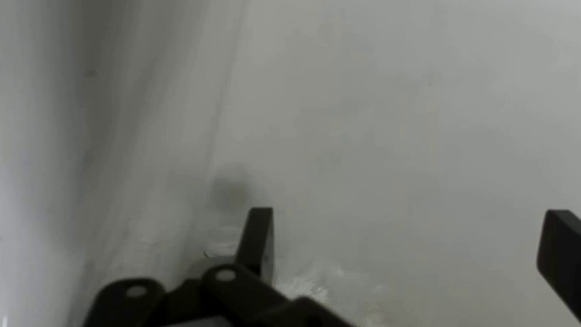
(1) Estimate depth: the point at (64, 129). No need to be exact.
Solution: 32 cm
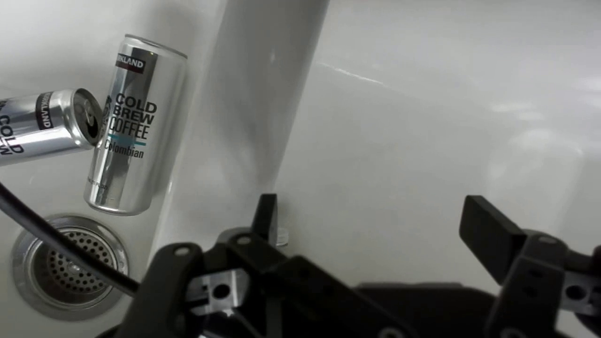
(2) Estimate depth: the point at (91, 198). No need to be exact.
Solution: 31 cm
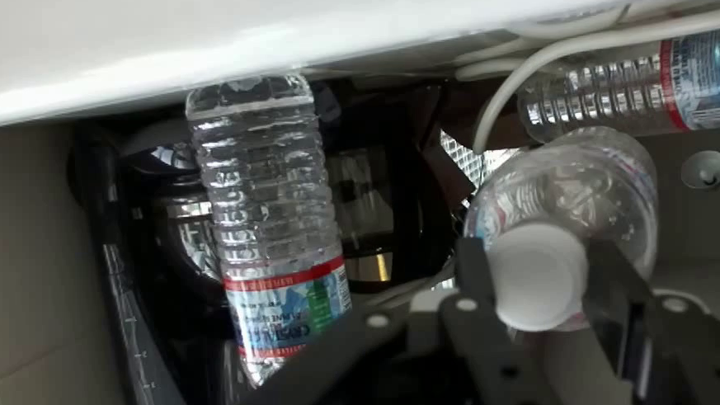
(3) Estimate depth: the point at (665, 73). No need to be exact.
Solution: 31 cm
